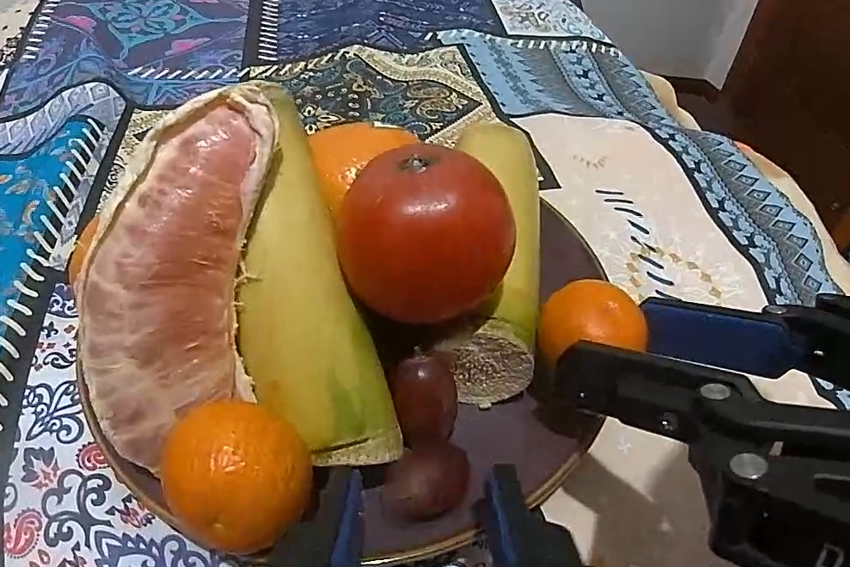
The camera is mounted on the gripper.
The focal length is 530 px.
depth to the dark plum: 14 centimetres
